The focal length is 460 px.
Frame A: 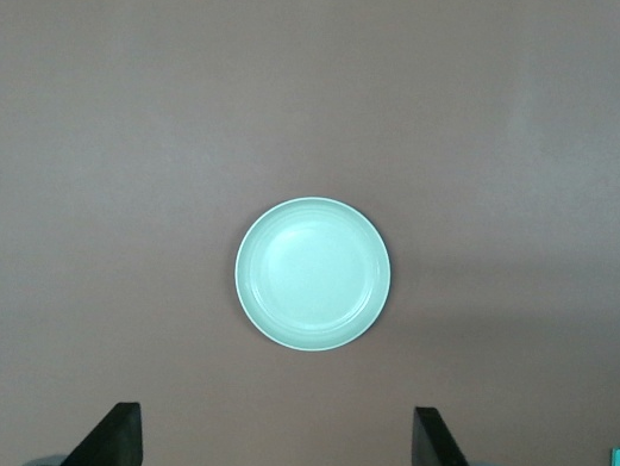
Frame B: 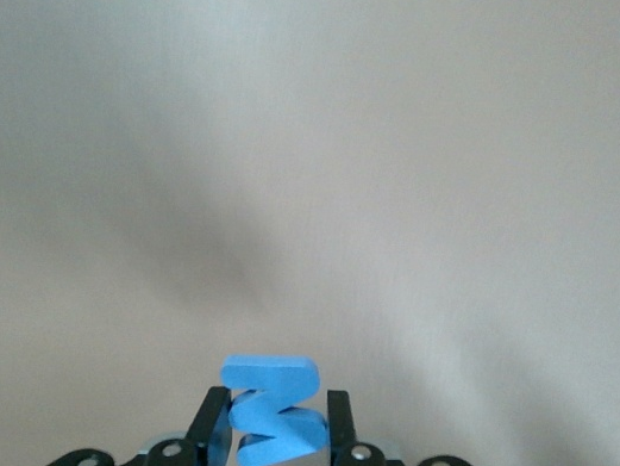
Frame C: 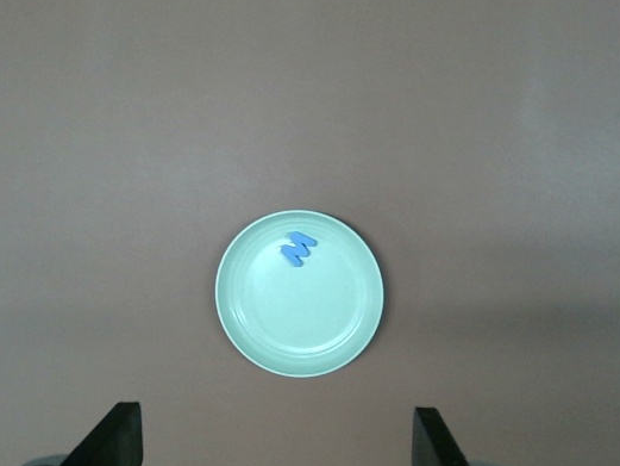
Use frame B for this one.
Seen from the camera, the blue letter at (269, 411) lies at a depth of 14.4 centimetres.
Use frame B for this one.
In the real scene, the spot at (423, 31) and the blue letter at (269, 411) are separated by 20.9 centimetres, point to point.
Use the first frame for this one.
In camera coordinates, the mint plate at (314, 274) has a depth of 61.0 centimetres.
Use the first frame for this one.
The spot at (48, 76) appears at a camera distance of 60.9 centimetres.
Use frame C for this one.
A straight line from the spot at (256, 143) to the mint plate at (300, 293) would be 18.9 centimetres long.
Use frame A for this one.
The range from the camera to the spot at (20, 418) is 63.0 centimetres.
